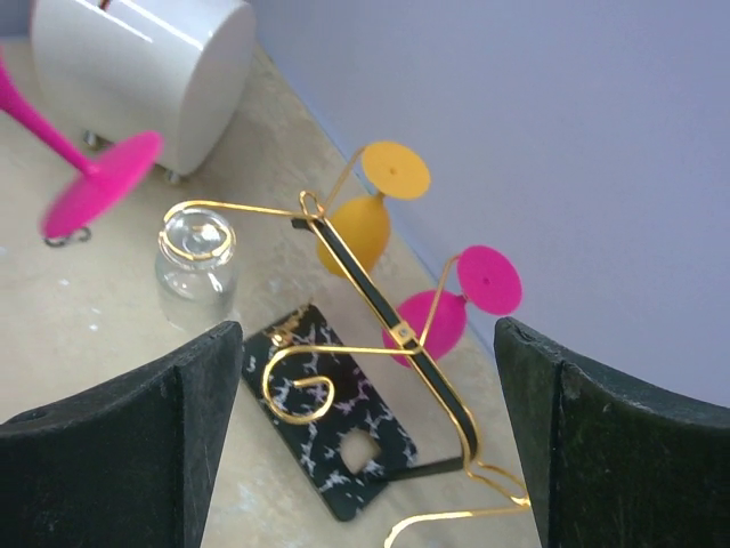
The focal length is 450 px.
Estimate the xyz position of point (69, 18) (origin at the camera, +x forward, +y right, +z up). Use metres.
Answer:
(0.468, -0.321, 0.276)

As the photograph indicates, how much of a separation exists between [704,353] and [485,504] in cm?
34.6

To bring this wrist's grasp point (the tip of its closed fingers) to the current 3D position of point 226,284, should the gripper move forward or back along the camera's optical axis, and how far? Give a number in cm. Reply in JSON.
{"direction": "forward", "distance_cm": 22.6}

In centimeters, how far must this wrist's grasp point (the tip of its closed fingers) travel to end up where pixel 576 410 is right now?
7.3

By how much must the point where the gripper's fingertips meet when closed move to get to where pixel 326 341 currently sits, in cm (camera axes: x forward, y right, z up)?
(48.3, -6.3, -7.1)

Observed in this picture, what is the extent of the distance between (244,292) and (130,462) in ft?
1.895

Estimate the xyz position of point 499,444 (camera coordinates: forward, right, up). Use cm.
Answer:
(68.2, 19.3, -25.2)

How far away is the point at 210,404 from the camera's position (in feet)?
0.385

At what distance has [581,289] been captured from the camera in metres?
0.593

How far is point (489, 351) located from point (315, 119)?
0.526 metres

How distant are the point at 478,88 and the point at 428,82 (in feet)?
0.280

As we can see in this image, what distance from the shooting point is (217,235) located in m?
0.356

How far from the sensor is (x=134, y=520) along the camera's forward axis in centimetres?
8.1

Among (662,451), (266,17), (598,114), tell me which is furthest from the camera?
(266,17)

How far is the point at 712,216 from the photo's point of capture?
0.449m

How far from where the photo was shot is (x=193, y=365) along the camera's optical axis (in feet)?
0.353

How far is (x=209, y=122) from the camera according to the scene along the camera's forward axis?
2.042ft

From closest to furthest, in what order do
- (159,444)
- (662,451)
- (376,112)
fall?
(662,451) < (159,444) < (376,112)

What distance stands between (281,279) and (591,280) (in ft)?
1.413

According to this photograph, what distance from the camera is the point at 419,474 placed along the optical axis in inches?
18.40

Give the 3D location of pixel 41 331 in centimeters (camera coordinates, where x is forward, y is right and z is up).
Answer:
(52.8, -39.5, -6.2)

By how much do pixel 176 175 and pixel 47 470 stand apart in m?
0.674

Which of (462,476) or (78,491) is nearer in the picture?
(78,491)

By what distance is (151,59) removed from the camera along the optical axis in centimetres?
48.6

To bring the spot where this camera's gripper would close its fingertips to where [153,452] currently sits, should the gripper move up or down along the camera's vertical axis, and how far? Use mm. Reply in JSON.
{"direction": "down", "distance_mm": 18}

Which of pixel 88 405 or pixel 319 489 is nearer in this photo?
pixel 88 405
